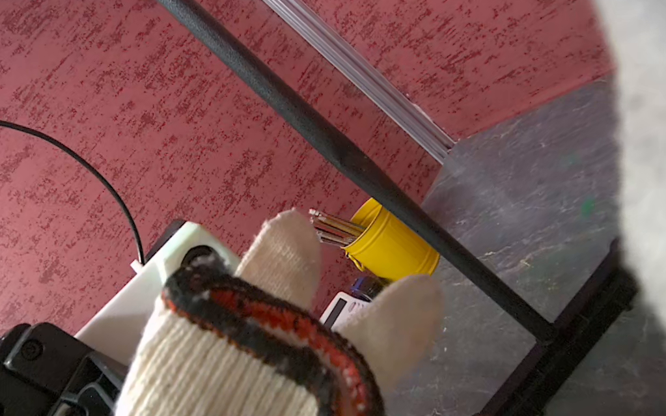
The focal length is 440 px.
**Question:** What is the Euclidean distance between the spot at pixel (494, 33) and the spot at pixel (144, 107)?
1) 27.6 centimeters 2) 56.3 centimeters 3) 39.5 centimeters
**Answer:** 2

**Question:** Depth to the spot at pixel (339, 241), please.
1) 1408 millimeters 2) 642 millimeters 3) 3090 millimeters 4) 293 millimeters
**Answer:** 2

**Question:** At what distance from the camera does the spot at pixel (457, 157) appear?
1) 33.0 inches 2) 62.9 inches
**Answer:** 1

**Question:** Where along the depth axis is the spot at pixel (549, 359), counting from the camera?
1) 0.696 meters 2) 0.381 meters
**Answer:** 2

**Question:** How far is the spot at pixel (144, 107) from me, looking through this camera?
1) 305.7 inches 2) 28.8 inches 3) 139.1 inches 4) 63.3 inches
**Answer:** 2

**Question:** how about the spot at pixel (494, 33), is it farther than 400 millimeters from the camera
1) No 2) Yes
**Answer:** 2

